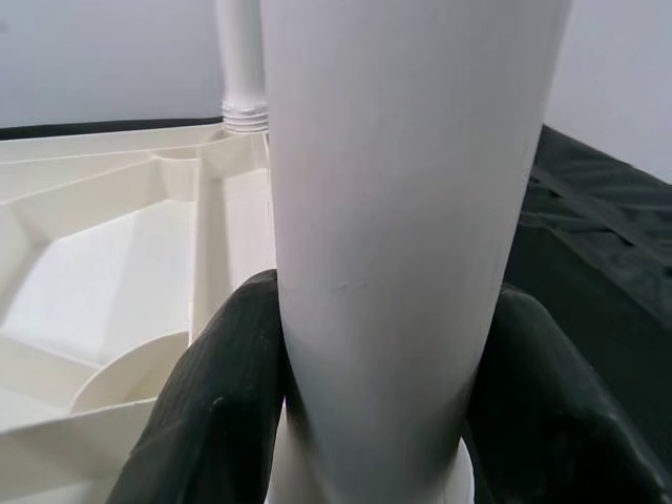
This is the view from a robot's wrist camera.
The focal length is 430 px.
viewer distance to the spot at pixel (301,427)	3 inches
the spot at pixel (176,214) to the spot at pixel (291,263) dist	10 inches
nearest pick (the spot at pixel (606,286), the spot at pixel (365,454))	the spot at pixel (365,454)
distance camera to the spot at pixel (314,420)	3 inches
depth to the spot at pixel (176,214)	12 inches
distance between the spot at pixel (314,420) and the spot at pixel (606,286)	9 inches
the spot at pixel (492,328) camera range	3 inches
